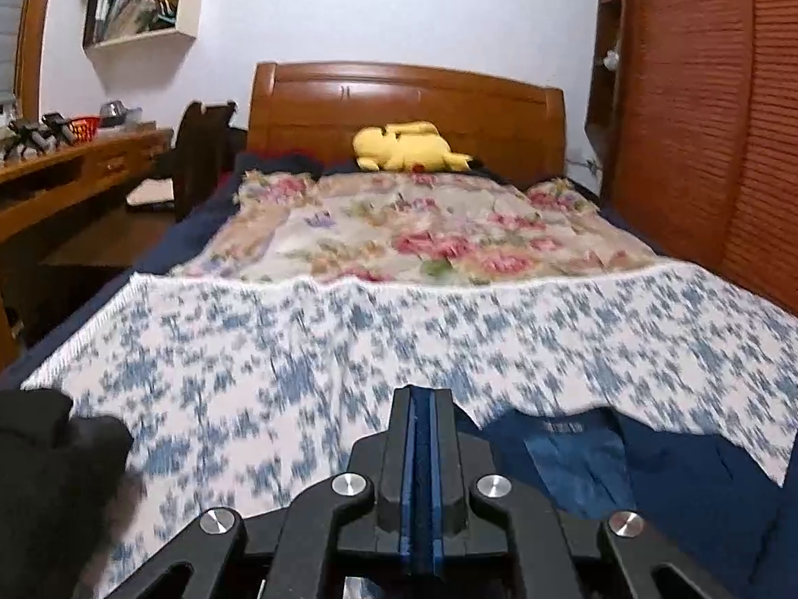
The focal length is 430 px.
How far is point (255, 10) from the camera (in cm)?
139.0
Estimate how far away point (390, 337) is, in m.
0.585
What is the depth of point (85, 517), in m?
0.208
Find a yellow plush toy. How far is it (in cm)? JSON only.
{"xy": [407, 146], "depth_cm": 148.9}
